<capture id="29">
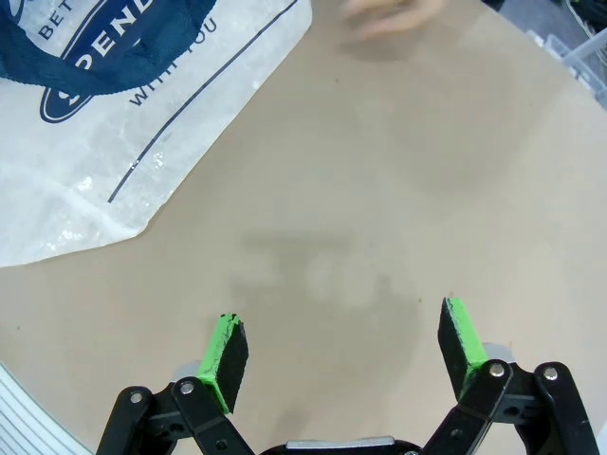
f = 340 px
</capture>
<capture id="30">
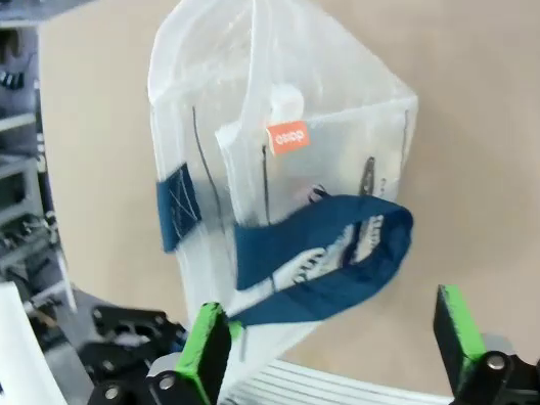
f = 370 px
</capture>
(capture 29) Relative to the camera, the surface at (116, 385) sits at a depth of two hundred thirty-three millimetres.
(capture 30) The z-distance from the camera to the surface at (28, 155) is one thousand nine hundred thirty-three millimetres.
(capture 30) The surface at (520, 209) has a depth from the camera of three hundred sixty-five millimetres.
